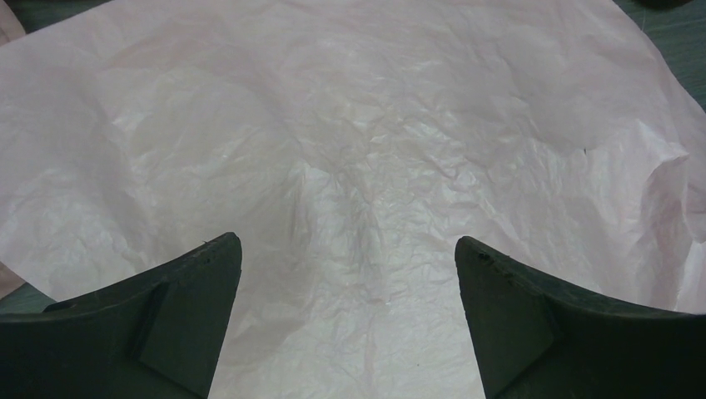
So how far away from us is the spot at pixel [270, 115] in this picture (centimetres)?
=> Approximately 28.7 cm.
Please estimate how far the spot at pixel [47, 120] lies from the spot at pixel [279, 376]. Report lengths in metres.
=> Close to 0.234 m.
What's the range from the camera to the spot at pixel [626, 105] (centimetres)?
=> About 33.3 cm from the camera.
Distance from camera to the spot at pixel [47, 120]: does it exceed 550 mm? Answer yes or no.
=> No
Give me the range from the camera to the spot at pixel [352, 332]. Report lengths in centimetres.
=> Close to 27.7 cm.
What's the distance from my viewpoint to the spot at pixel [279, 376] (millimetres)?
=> It's roughly 262 mm from the lens.
